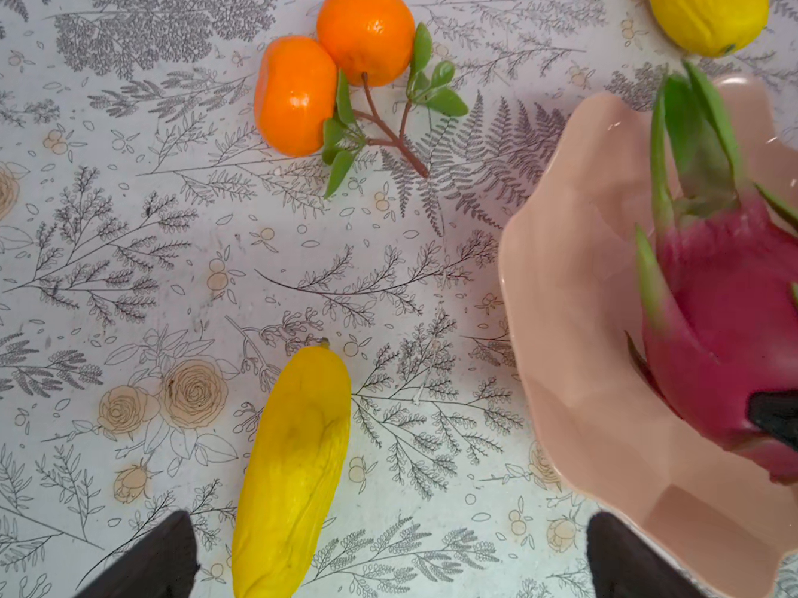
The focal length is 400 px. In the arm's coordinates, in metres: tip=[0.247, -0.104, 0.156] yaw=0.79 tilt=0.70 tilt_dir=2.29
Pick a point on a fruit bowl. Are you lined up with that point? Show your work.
Fruit bowl: pixel (582, 363)
Spot straight below the gripper: (375, 457)
Error right in the picture ≈ 0.126 m
Error up in the picture ≈ 0.050 m
Picture right, in the arm's axes = (cos(yaw), sin(yaw)) = (cos(0.79), sin(0.79)) = (0.704, 0.710)
Picture up, in the arm's axes = (-sin(yaw), cos(yaw)) = (-0.710, 0.704)
Move = error right × picture right + error up × picture up = 0.126 × (0.704, 0.710) + 0.050 × (-0.710, 0.704) = (0.053, 0.125) m
New position = tip + move = (0.247, -0.104) + (0.053, 0.125) = (0.300, 0.021) m
Distance to move = √(0.053² + 0.125²) = 0.136 m
Lined up (within 0.02 m)? 0.136 ≥ 0.02, so no
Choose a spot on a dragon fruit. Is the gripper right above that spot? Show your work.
Dragon fruit: pixel (755, 332)
Spot straight below the gripper: (375, 457)
Error right in the picture ≈ 0.138 m
Error up in the picture ≈ 0.051 m
Picture right, in the arm's axes = (cos(yaw), sin(yaw)) = (cos(0.79), sin(0.79)) = (0.704, 0.710)
Picture up, in the arm's axes = (-sin(yaw), cos(yaw)) = (-0.710, 0.704)
Move = error right × picture right + error up × picture up = 0.138 × (0.704, 0.710) + 0.051 × (-0.710, 0.704) = (0.061, 0.134) m
New position = tip + move = (0.247, -0.104) + (0.061, 0.134) = (0.308, 0.030) m
Distance to move = √(0.061² + 0.134²) = 0.147 m
Lined up (within 0.02 m)? 0.147 ≥ 0.02, so no
